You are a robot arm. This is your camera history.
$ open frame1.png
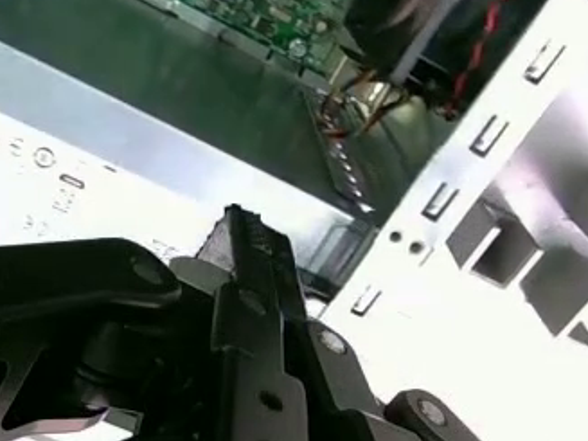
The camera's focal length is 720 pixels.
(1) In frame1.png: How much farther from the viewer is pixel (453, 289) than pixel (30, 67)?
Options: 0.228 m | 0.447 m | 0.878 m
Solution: 0.228 m
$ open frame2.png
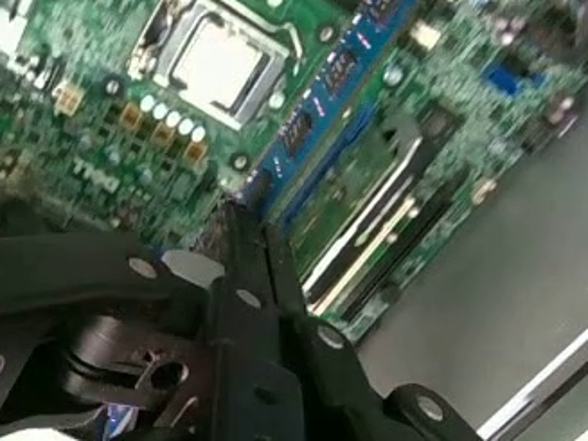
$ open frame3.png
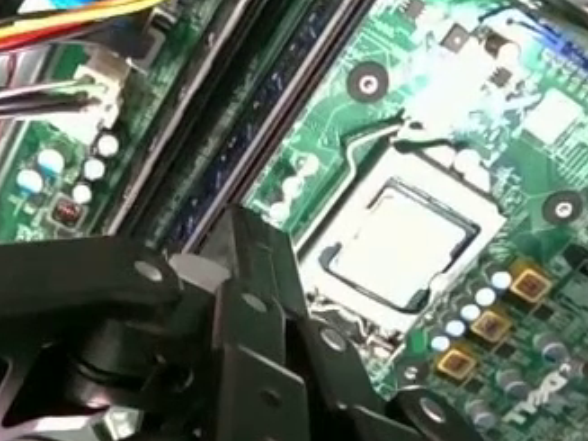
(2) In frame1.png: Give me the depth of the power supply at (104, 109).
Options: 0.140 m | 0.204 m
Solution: 0.204 m
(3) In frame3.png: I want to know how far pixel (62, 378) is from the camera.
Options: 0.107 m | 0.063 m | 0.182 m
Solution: 0.107 m
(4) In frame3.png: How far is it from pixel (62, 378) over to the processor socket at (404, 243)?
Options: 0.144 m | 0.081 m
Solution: 0.144 m
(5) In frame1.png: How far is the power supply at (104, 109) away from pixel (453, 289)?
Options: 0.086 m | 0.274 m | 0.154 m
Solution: 0.274 m
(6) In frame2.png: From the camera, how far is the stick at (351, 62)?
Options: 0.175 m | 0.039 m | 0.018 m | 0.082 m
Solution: 0.175 m
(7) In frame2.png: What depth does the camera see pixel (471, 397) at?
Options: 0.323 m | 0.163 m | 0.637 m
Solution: 0.323 m
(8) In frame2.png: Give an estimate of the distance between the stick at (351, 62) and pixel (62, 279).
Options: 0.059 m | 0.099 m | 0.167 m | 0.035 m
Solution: 0.099 m
